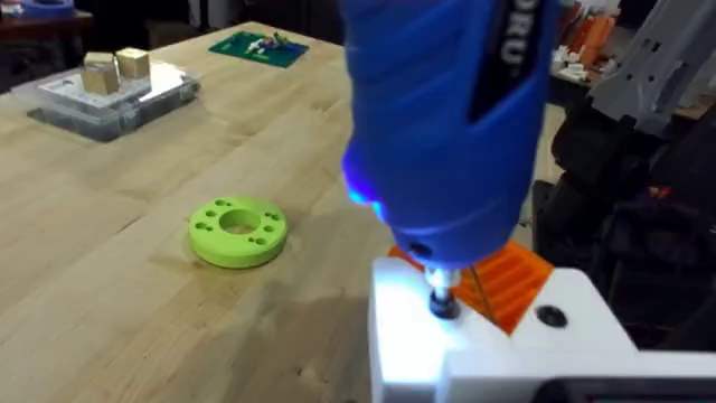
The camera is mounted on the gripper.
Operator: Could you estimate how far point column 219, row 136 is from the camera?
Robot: 53.8 cm.
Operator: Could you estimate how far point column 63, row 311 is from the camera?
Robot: 29.5 cm.
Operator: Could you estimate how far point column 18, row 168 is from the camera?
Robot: 41.6 cm.
